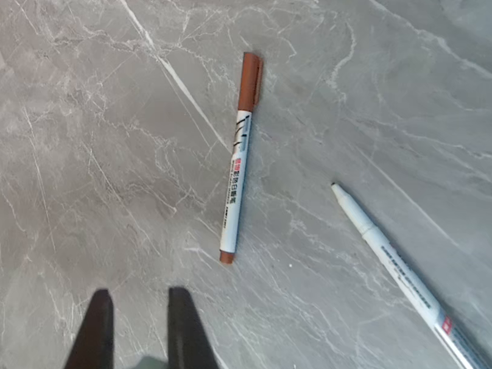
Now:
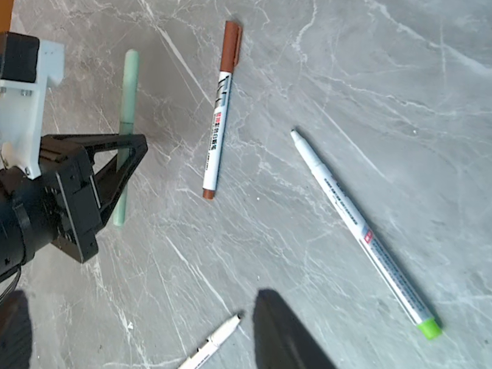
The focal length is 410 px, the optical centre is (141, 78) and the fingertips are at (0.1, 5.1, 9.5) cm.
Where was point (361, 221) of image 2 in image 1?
[435, 304]
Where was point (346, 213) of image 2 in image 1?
[415, 291]
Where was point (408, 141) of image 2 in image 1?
[489, 203]
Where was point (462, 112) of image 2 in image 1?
out of view
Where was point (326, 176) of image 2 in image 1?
[383, 244]
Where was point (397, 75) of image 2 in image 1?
[467, 121]
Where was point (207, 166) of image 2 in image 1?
[224, 223]
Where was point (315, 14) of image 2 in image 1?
[354, 46]
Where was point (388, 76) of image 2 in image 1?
[455, 121]
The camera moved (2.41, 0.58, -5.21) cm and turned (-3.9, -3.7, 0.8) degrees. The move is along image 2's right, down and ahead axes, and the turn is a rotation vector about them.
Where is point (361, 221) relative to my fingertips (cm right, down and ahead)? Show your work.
In image 1: (435, 304)
Lens distortion: small
Corrected for the turn = (435, 304) rotated by (3.9, 3.7, -0.8) degrees = (469, 275)
Disparity in x = 469 - 361 = 108 px
Pixels from centre = 469 - 141 = 328 px
Depth = (focal length * move right - pixels from centre * move ahead) / disparity = (410 * 2.41 - 328 * (-5.21)) / 108 = (988.1 - (-1708.88)) / 108 = 2696.98 / 108 = 25.0 cm
Right of the camera ~ 13.5 cm
Down from the camera ~ 8.1 cm
Offset = (right, down, depth) - fingertips = (13.5, 8.1, 25.0) - (0.1, 5.1, 9.5) = (13.4, 3.0, 15.5) cm
Between the fingers? no
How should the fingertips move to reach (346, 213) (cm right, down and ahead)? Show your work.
In image 1: (415, 291)
Lens distortion: small
Corrected for the turn = (415, 291) rotated by (3.9, 3.7, -0.8) degrees = (448, 262)
Disparity in x = 448 - 346 = 102 px
Pixels from centre = 448 - 141 = 307 px
Depth = (focal length * move right - pixels from centre * move ahead) / disparity = (410 * 2.41 - 307 * (-5.21)) / 102 = (988.1 - (-1599.47)) / 102 = 2587.57 / 102 = 25.4 cm
Right of the camera ~ 12.8 cm
Down from the camera ~ 7.8 cm
Offset = (right, down, depth) - fingertips = (12.8, 7.8, 25.4) - (0.1, 5.1, 9.5) = (12.7, 2.7, 15.9) cm
Between the fingers? no
